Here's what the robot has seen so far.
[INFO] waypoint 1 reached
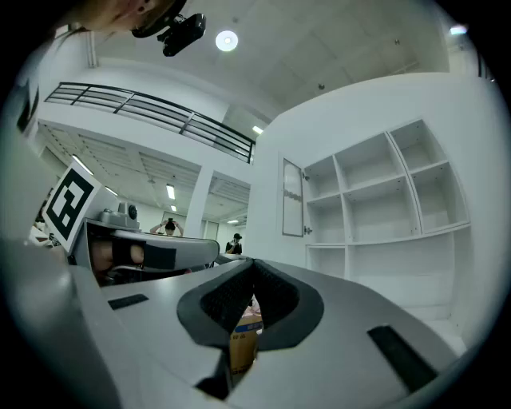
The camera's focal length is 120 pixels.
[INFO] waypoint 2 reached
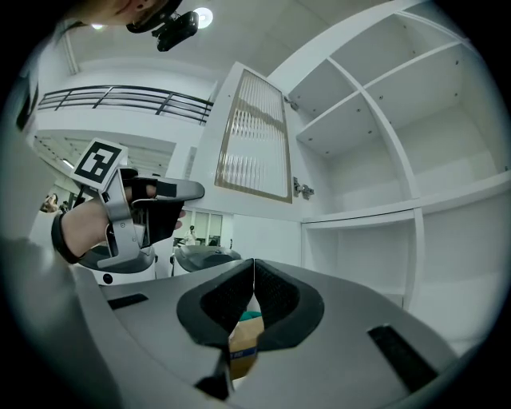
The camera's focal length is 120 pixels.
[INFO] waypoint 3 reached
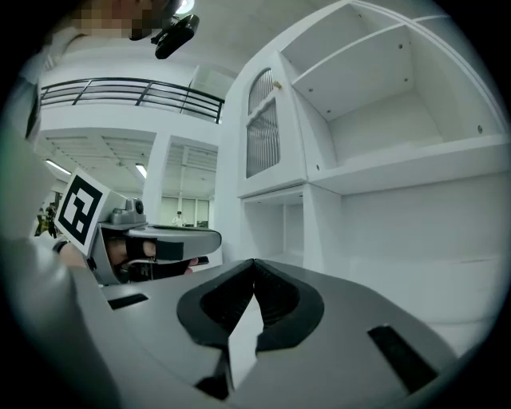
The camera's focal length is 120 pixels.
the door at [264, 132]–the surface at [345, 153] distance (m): 0.30
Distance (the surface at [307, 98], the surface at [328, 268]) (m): 0.52
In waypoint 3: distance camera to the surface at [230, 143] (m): 1.32
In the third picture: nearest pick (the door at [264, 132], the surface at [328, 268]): surface at [328, 268]
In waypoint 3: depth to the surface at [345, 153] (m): 0.35
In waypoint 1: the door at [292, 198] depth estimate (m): 0.79
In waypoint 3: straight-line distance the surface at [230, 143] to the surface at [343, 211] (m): 1.35
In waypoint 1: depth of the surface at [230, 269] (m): 0.09
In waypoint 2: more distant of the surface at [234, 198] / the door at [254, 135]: door at [254, 135]
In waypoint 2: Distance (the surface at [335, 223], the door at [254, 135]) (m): 0.31
